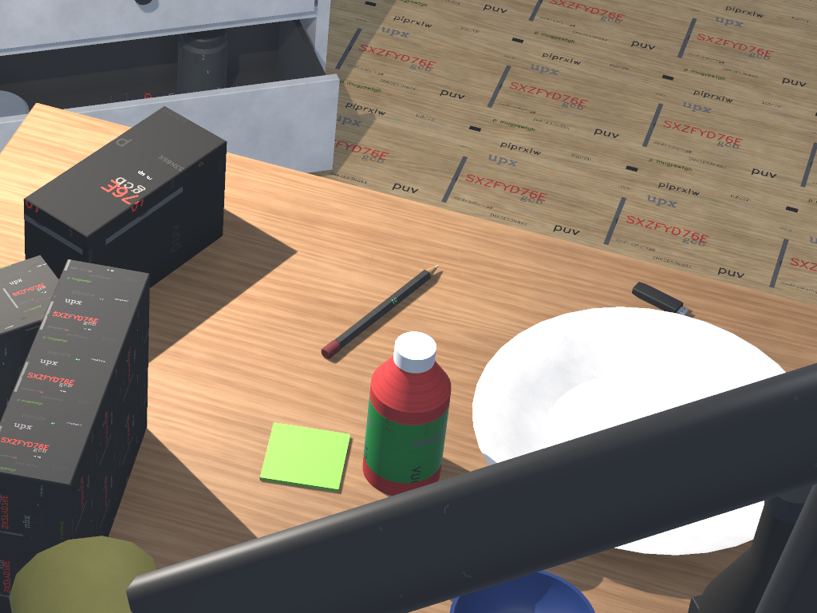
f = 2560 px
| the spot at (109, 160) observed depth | 6.6 ft. |
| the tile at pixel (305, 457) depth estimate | 6.3 ft. |
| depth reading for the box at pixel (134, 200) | 6.5 ft. |
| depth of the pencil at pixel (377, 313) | 6.7 ft. |
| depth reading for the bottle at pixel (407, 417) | 6.1 ft. |
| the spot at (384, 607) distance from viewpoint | 3.7 ft. |
